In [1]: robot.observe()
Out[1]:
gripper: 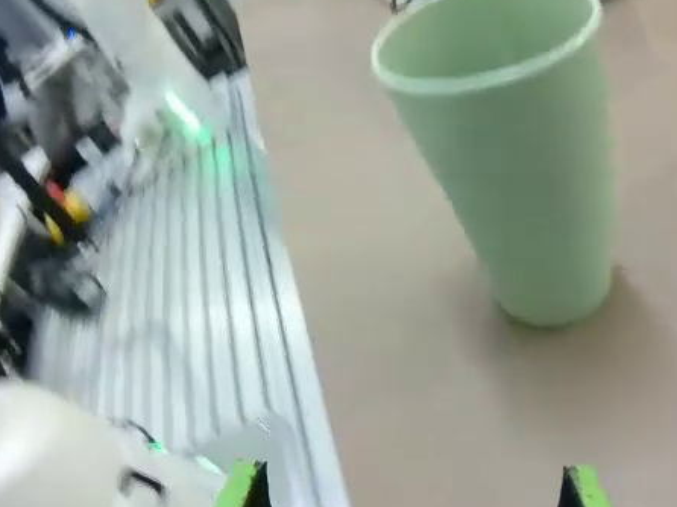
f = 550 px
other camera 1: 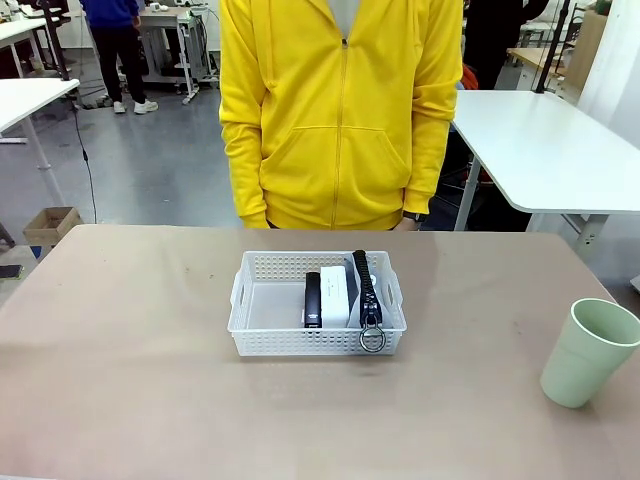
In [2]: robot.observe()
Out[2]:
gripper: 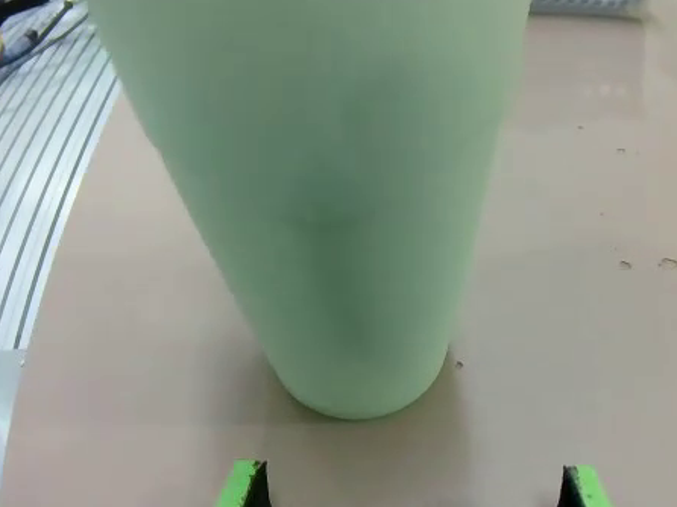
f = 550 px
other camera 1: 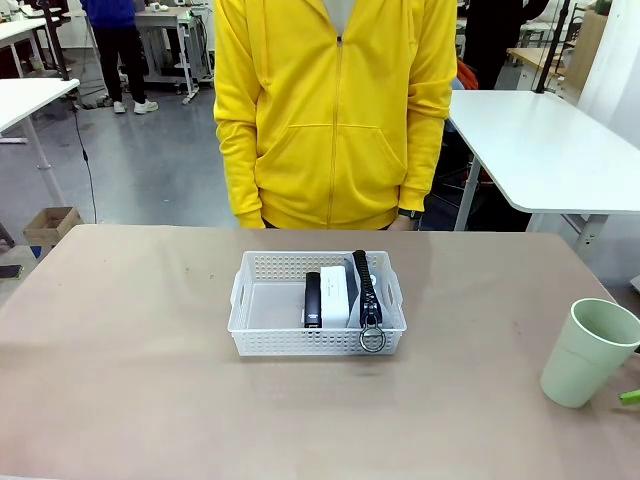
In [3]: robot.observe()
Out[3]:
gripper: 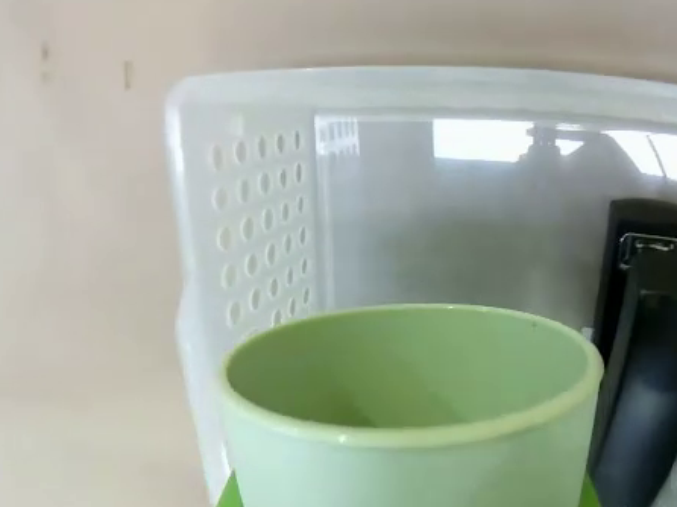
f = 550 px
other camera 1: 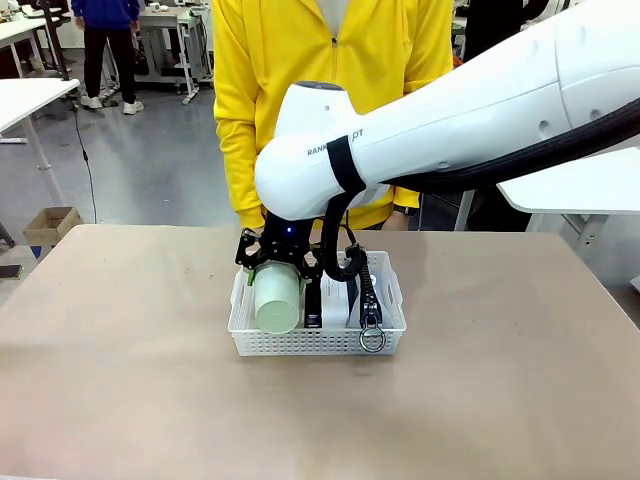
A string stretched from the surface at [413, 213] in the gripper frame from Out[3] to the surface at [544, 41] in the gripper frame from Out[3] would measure eight centimetres.
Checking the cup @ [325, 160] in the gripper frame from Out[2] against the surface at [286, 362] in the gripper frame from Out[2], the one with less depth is the cup @ [325, 160] in the gripper frame from Out[2].
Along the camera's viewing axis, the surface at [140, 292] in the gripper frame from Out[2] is twenty-three centimetres out.
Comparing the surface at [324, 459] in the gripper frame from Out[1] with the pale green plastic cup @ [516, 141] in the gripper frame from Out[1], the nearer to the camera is the pale green plastic cup @ [516, 141] in the gripper frame from Out[1].
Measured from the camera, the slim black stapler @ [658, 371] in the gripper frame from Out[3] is thirteen centimetres away.
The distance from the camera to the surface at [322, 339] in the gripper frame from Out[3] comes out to thirteen centimetres.
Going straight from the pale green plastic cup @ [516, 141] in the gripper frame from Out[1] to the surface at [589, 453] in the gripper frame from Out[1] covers fifteen centimetres.
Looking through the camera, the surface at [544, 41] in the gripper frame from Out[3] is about seventeen centimetres away.
